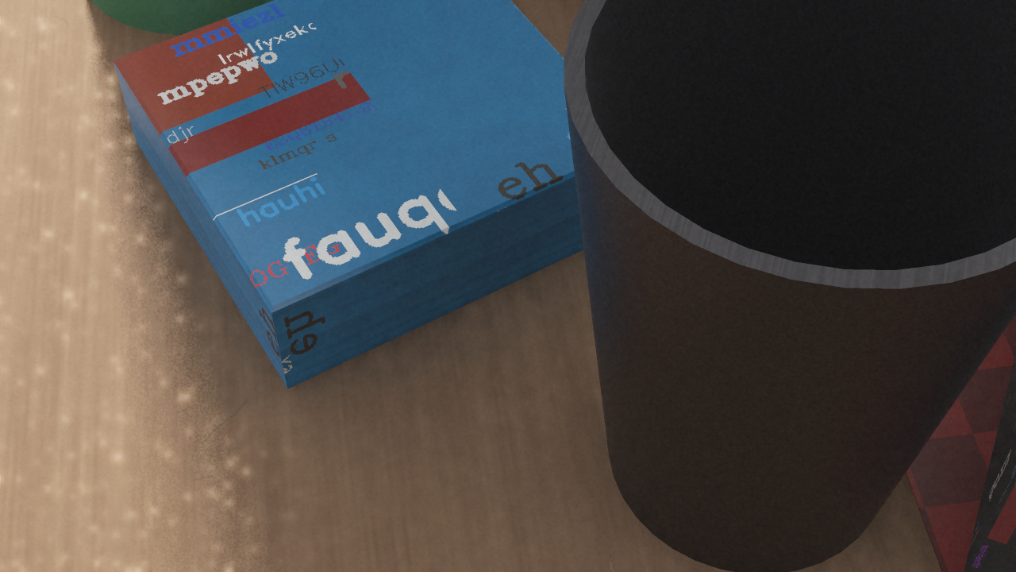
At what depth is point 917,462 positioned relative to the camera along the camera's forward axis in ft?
0.914

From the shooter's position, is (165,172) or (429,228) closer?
(429,228)

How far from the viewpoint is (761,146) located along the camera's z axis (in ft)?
0.846

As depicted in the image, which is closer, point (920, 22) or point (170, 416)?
point (920, 22)

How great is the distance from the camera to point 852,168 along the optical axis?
25.6 cm

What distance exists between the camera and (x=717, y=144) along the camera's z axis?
10.07 inches

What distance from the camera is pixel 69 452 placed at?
28.0 cm

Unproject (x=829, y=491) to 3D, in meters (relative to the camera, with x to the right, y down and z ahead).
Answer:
(0.052, 0.033, 0.234)

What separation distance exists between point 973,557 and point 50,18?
0.819 feet

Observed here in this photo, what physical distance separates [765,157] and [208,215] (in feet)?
0.359

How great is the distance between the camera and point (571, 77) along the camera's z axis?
204mm

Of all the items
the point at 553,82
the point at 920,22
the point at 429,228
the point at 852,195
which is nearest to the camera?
the point at 920,22

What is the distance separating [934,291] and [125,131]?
0.212 metres

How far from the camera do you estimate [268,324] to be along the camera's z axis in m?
0.277

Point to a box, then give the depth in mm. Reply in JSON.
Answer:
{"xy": [360, 163], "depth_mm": 292}

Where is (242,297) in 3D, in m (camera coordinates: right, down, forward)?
(-0.053, 0.002, 0.291)

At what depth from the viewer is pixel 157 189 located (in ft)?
1.061

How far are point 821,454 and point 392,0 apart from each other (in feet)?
0.508
